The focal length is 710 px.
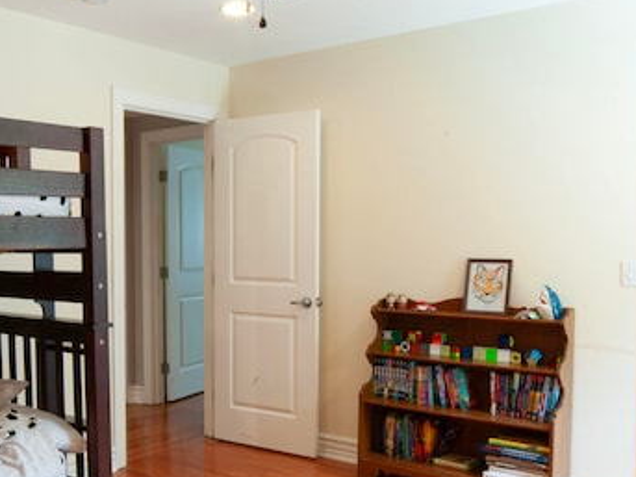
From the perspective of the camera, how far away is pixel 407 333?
3.64 metres

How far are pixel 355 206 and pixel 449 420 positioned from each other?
1.23 m

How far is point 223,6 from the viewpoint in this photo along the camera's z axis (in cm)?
320

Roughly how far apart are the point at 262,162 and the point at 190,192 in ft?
4.96

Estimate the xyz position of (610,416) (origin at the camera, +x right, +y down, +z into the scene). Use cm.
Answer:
(130, 80, 323)

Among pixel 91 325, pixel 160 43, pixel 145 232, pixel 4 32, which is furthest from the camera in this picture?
pixel 145 232

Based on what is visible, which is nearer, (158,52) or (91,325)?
(91,325)

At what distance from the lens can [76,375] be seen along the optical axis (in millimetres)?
2404

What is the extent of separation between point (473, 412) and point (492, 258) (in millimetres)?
746

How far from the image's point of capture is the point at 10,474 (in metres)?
2.16

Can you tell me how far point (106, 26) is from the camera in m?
3.49

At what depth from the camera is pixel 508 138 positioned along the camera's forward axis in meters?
3.49

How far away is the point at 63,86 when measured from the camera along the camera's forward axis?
3.42 m

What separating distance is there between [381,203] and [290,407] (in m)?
1.26

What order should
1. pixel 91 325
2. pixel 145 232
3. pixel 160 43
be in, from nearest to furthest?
1. pixel 91 325
2. pixel 160 43
3. pixel 145 232

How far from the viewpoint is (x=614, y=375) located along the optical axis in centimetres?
323

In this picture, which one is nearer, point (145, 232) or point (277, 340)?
point (277, 340)

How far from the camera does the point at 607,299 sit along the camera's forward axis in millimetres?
3243

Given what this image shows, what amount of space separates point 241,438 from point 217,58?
2.27 metres

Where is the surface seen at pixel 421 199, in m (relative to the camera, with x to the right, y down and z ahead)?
(0.53, -0.20, 3.72)

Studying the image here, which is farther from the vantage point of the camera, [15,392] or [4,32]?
[4,32]

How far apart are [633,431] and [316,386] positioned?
1.57m

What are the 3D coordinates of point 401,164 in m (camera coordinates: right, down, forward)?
(0.43, -0.39, 3.79)
